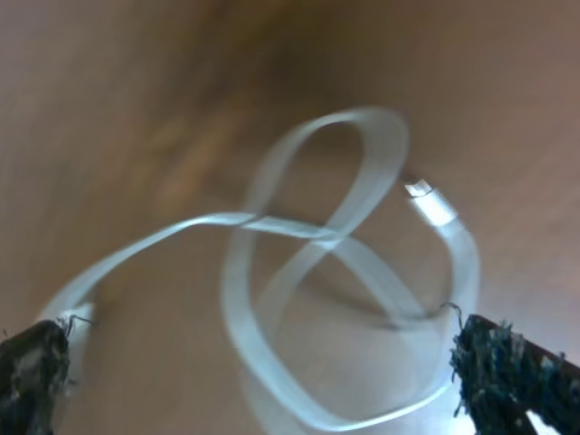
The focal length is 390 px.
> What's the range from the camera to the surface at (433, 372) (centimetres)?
The camera is 18.9 centimetres from the surface at (433, 372).
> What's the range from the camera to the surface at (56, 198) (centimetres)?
The camera is 23.7 centimetres from the surface at (56, 198).
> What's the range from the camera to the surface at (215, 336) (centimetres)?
The camera is 21.5 centimetres from the surface at (215, 336).
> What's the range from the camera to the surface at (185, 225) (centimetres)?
The camera is 21.7 centimetres from the surface at (185, 225).
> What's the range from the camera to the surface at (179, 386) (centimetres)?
The camera is 22.3 centimetres from the surface at (179, 386).
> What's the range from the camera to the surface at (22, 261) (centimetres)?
The camera is 24.6 centimetres from the surface at (22, 261).
